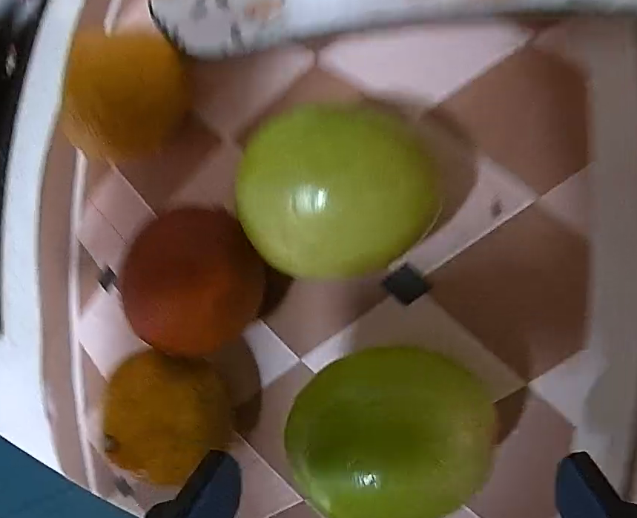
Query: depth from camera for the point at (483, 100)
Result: Approximately 145 millimeters.
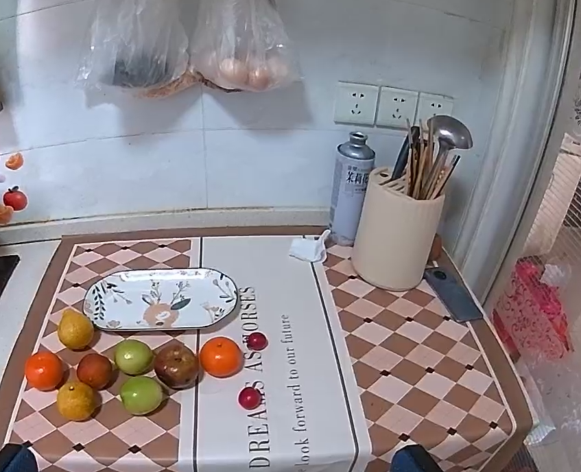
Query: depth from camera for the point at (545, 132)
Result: Approximately 726 millimeters.
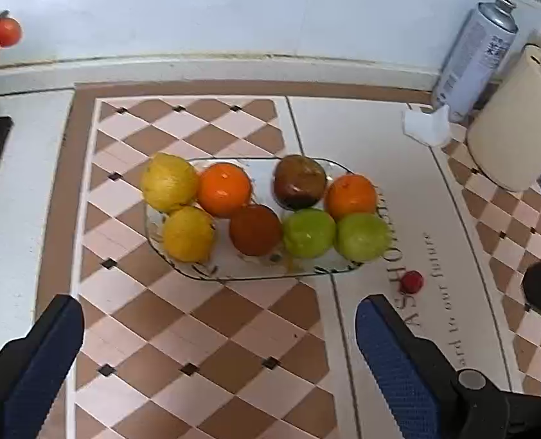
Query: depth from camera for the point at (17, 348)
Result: Approximately 79 millimeters.
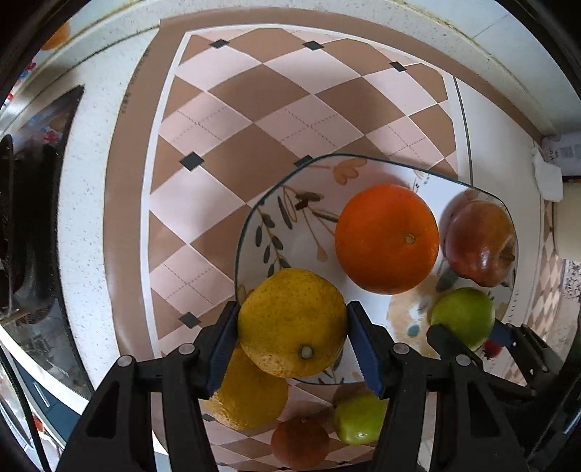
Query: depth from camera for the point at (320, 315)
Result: Approximately 96 millimeters.
